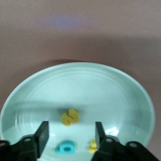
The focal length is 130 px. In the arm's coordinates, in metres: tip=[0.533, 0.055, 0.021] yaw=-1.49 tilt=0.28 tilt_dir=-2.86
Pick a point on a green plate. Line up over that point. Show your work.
Green plate: pixel (120, 87)
Going straight down, the gripper lands at: (72, 120)
Error right in the image ≈ 0.063 m
Error up in the image ≈ 0.046 m
Image right, in the arm's axes = (cos(yaw), sin(yaw)) = (cos(-1.49), sin(-1.49)) = (0.081, -0.997)
Image up, in the arm's axes = (-sin(yaw), cos(yaw)) = (0.997, 0.081)
Move = error right · image right + error up · image up = 0.063 · (0.081, -0.997) + 0.046 · (0.997, 0.081) = (0.051, -0.059) m
Target = tip + move = (0.533, 0.055) + (0.051, -0.059) = (0.584, -0.004) m
Distance to move = √(0.051² + (-0.059)²) = 0.078 m
Lined up before the move (within 0.02 m)? 0.078 ≥ 0.02, so no
